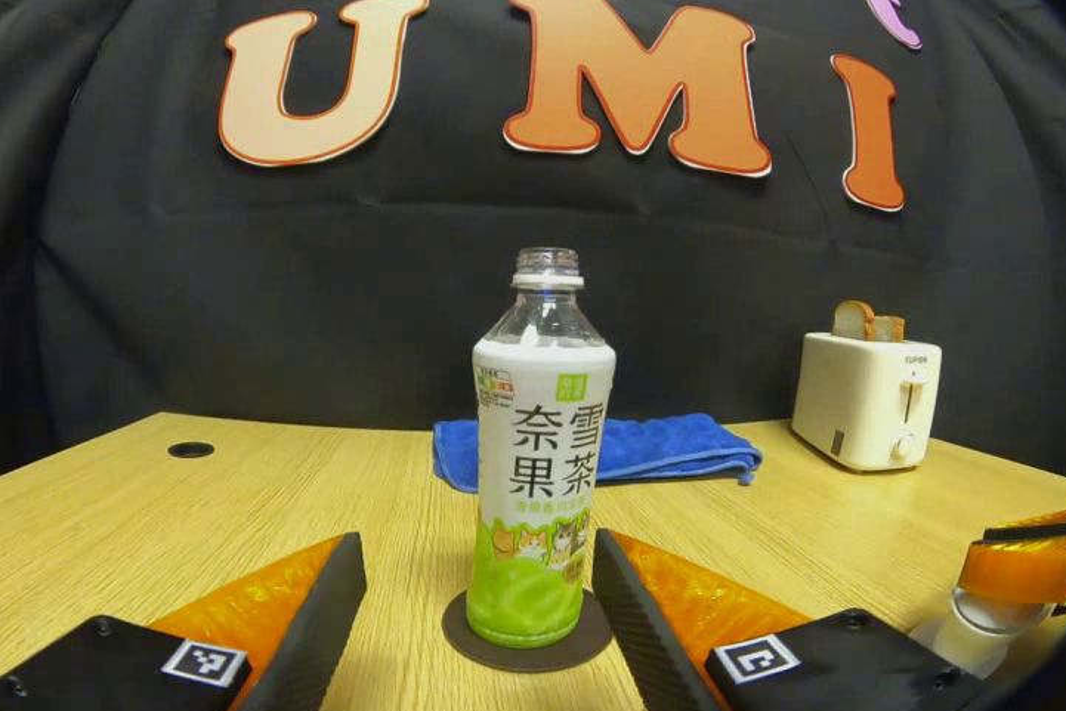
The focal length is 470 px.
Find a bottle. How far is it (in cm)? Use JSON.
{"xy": [541, 355], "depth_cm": 18.6}
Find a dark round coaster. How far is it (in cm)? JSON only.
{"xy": [587, 639], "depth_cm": 20.4}
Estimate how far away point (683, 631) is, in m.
0.084
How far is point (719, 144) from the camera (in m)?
0.552
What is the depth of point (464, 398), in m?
0.590
